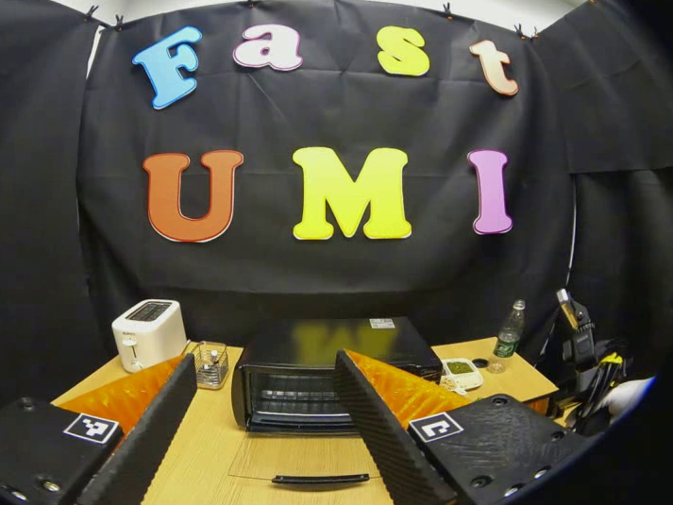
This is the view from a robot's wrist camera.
**Question:** The black electric oven @ (321, 371) vs the point at (189, 154), which is nearer the lens?
A) the point at (189, 154)
B) the black electric oven @ (321, 371)
**Answer:** B)

**Question:** The point at (270, 349) vs the point at (131, 151), which is nearer the lens?
A) the point at (131, 151)
B) the point at (270, 349)
**Answer:** B)

**Question:** The point at (206, 97) vs the point at (364, 401), which is nearer the lens?
A) the point at (364, 401)
B) the point at (206, 97)
**Answer:** A)

